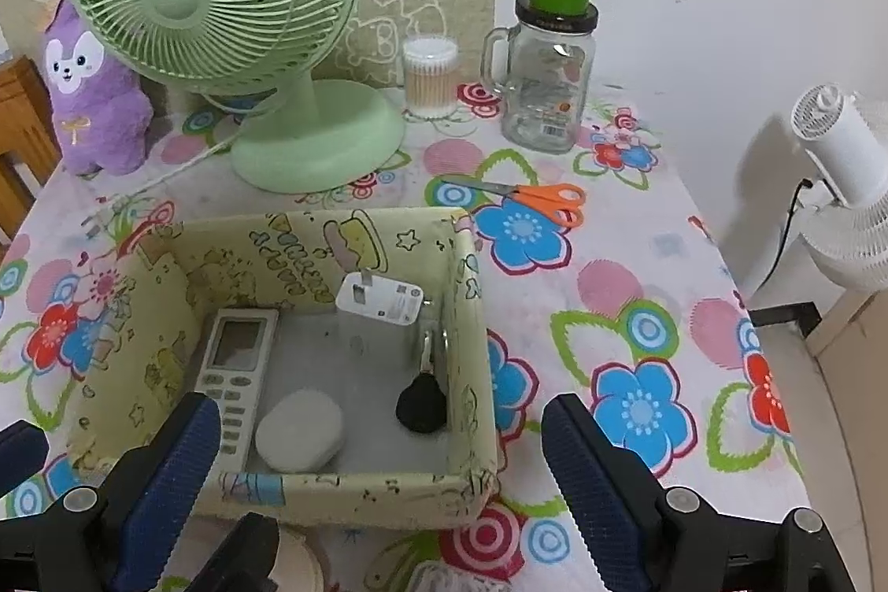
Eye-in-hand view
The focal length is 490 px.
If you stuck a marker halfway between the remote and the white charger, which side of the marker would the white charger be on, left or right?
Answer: Right
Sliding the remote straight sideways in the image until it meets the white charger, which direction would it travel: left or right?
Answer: Right
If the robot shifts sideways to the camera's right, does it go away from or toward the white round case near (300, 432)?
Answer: Away from
